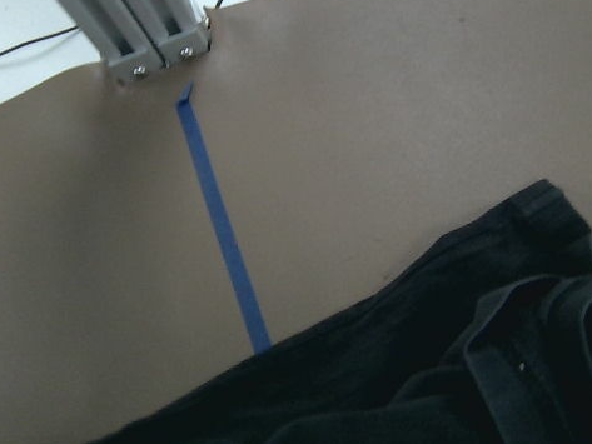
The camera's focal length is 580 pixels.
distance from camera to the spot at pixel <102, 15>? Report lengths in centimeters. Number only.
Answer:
33.4
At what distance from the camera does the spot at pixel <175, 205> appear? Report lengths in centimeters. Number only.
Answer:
32.3
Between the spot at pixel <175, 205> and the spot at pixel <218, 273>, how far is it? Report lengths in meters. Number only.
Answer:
0.048
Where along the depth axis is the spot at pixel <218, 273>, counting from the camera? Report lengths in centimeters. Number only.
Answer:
30.3
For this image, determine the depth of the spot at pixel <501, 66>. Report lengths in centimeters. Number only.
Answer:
32.2
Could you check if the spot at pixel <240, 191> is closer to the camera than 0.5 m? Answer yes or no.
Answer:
yes
